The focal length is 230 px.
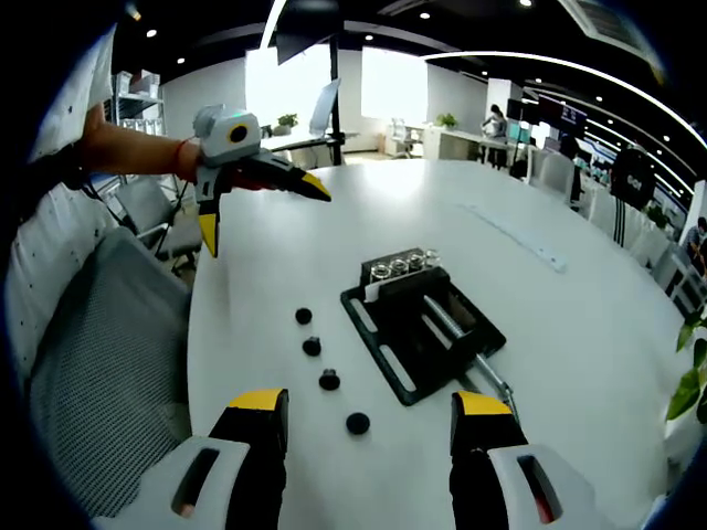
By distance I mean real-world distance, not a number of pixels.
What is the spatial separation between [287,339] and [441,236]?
30.5 centimetres

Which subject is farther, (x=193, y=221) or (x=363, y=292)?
(x=193, y=221)

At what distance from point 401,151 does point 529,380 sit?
470.5cm

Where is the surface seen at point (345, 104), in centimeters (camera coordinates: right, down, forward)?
(-36.0, -348.4, 362.3)

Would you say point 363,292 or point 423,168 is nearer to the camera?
point 363,292

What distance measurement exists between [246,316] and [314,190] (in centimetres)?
18.4

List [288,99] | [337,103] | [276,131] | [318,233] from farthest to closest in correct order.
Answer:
[288,99] → [276,131] → [337,103] → [318,233]

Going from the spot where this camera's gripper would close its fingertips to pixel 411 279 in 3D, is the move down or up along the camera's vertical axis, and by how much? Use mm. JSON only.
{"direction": "up", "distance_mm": 64}

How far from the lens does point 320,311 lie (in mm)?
261

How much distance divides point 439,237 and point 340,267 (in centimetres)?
18.7

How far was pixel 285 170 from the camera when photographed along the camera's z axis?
10.93 inches

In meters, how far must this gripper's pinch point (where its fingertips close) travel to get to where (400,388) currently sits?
0.075

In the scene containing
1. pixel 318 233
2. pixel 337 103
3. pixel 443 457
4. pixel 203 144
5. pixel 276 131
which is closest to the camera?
pixel 443 457

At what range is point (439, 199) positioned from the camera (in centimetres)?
53.9

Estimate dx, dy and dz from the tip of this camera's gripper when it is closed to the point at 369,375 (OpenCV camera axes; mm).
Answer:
(1, 25, 78)

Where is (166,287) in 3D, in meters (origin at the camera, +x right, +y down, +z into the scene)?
(-0.280, 0.008, 0.246)

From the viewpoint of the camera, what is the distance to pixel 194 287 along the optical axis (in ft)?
0.942

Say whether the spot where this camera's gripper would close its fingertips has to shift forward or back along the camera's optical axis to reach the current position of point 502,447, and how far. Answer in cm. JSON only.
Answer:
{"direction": "back", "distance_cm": 7.3}

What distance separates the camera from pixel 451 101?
4.051 m

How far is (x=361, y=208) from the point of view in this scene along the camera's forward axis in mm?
477

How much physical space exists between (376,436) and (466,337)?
0.369 ft

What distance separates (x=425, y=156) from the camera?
3.657m

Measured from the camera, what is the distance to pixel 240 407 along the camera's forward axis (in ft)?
0.254

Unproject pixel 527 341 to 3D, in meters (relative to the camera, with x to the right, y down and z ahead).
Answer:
(0.196, 0.072, 0.224)

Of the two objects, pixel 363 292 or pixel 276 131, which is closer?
pixel 363 292

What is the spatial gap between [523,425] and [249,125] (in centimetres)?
43.7

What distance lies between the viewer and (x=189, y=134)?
2.615 meters
